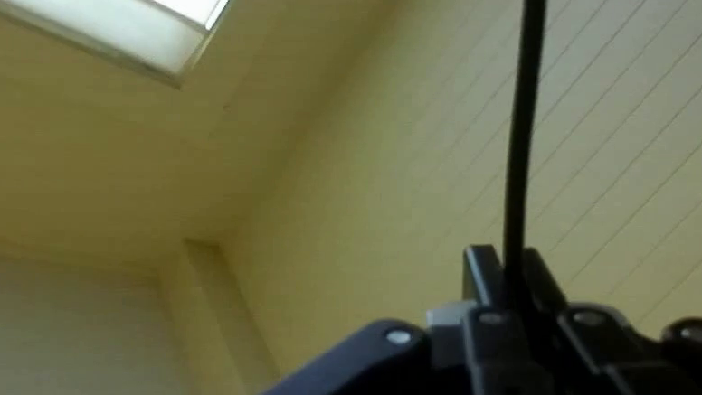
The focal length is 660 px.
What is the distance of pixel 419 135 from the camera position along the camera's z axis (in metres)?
1.88

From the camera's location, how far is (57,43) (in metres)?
1.71

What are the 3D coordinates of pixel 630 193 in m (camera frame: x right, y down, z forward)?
(0.581, -0.007, 1.348)

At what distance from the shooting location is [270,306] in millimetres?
2239

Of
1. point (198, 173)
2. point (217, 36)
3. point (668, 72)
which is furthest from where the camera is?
point (198, 173)

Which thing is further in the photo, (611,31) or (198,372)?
(198,372)

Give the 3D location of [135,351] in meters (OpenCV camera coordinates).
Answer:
(-0.662, 0.475, 2.082)

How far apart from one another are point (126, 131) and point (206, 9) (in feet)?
1.43

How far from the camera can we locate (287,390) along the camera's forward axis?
0.10 meters

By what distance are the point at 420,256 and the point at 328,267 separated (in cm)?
36.9

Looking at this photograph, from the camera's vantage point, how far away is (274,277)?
225.1 cm

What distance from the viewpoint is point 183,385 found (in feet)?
6.87

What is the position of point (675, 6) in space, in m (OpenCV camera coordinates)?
(0.675, -0.398, 1.352)

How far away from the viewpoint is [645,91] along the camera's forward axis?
1.36m

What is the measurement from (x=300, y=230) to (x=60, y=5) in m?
0.95

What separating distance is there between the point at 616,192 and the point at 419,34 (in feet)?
2.70

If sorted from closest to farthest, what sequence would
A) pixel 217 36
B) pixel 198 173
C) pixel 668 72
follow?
1. pixel 668 72
2. pixel 217 36
3. pixel 198 173

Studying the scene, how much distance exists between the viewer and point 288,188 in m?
2.27

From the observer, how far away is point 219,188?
227.2 centimetres

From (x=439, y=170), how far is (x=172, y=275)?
1082 mm

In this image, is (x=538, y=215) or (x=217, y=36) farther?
(x=217, y=36)

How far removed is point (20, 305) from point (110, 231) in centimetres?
35.5

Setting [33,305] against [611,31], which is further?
[33,305]
